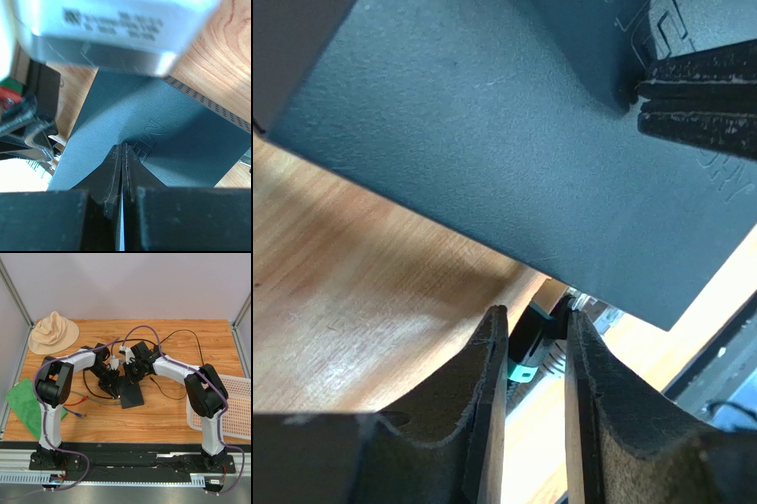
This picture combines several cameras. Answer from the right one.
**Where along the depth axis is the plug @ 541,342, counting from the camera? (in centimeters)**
14.9

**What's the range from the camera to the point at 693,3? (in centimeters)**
9.2

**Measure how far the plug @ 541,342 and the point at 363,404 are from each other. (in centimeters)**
5.2

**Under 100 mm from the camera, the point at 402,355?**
No

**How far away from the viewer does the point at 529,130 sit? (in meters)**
0.085

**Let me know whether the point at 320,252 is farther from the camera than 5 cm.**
Yes

